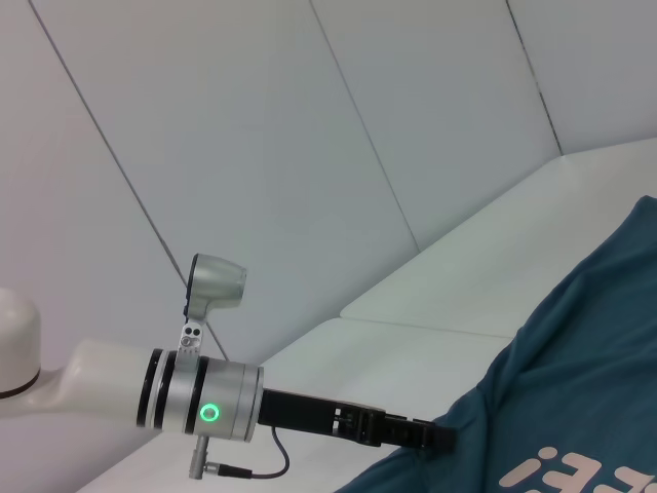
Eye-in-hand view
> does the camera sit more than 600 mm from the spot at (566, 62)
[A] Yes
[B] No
[A]
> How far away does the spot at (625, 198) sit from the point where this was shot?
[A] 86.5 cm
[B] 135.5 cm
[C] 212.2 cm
[A]
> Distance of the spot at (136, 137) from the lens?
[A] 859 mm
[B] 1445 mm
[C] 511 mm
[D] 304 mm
[A]
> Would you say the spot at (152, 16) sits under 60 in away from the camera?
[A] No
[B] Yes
[B]
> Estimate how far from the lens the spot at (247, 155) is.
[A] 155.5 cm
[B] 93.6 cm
[B]
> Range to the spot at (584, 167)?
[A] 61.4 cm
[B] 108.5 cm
[B]
